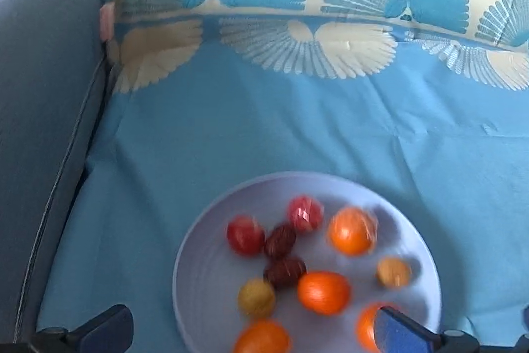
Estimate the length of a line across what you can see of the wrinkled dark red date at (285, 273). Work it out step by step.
Real size ≈ 3.2 cm
Edge pixels: (265, 279), (306, 267)
Apparent size = √((306 - 265)² + (279 - 267)²) = 43 px
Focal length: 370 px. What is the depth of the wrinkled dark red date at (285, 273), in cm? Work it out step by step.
Depth = focal length · real size / apparent size = 370 · 3.2 / 43 = 27.5 cm
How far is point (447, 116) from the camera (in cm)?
41.3
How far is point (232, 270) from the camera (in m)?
0.283
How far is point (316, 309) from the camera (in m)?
0.254
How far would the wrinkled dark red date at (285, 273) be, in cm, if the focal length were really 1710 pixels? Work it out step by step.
Depth = focal length · real size / apparent size = 1710 · 3.2 / 43 = 127.3 cm
